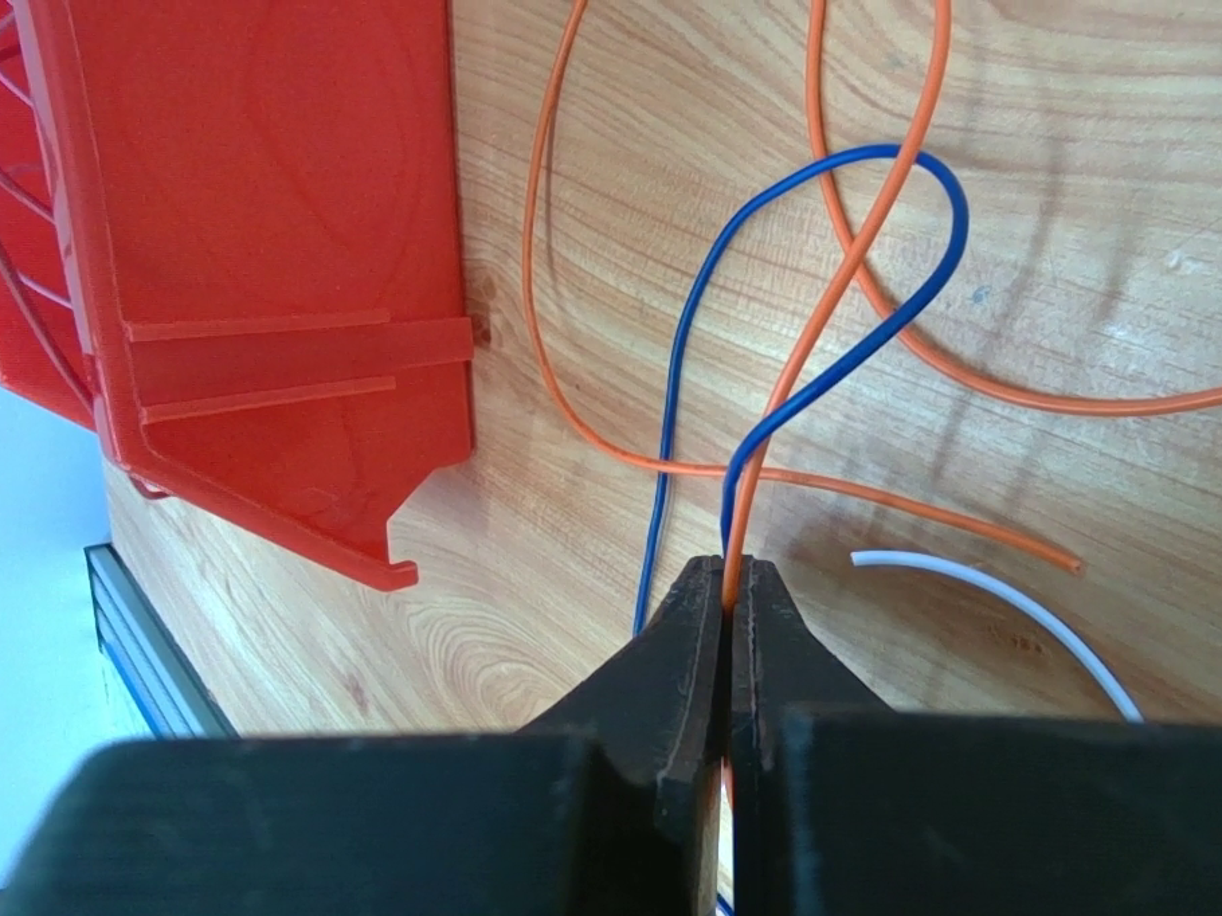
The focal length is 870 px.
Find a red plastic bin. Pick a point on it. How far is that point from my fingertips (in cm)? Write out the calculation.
Where the fingertips would meet: pixel (721, 580), depth ≈ 14.9 cm
Red plastic bin: pixel (250, 149), depth ≈ 16.2 cm
Ahead = object depth - fingertip depth = 16.2 - 14.9 = 1.3 cm
Right of the fingertips ≈ -8.9 cm
Down from the fingertips ≈ -8.0 cm
Straight-line distance = √(ahead² + right² + down²) = √(1.3² + (-8.9)² + (-8.0)²) = 12.0 cm
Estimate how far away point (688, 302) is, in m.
0.156
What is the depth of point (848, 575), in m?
0.144
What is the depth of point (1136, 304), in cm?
10.5
